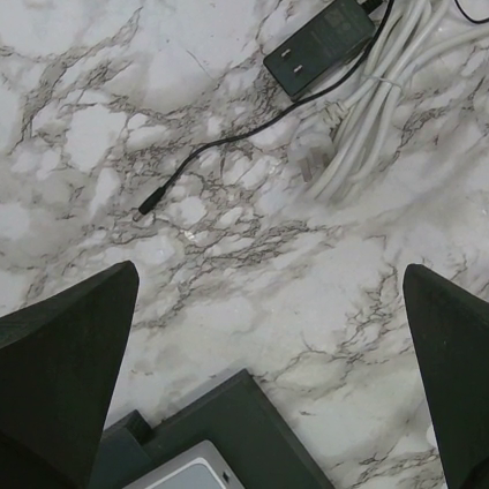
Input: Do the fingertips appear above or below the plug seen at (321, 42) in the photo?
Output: Below
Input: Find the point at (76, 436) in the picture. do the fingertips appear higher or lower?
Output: Higher
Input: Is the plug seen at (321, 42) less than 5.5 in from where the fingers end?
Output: No
